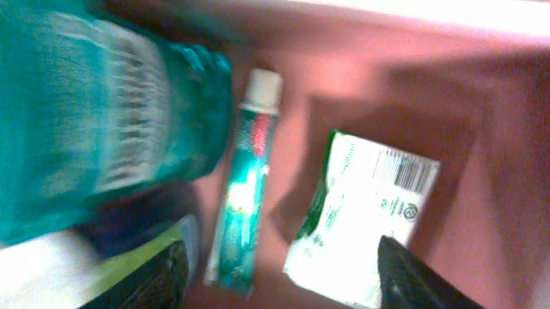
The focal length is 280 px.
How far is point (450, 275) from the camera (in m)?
0.161
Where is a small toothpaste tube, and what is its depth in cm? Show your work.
Pixel: (229, 267)
Edge pixels: (227, 288), (270, 72)
Apparent span = √((270 - 227)² + (288 - 72)²) = 220 px
Physical span ≈ 14.5 cm
Distance from the camera = focal length × physical span / apparent span = 280 × 14.5 / 220 = 18.5 cm
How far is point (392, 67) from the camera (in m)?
0.154
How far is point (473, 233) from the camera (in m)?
0.156
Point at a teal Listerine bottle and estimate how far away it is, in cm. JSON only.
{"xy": [115, 94], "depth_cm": 9.0}
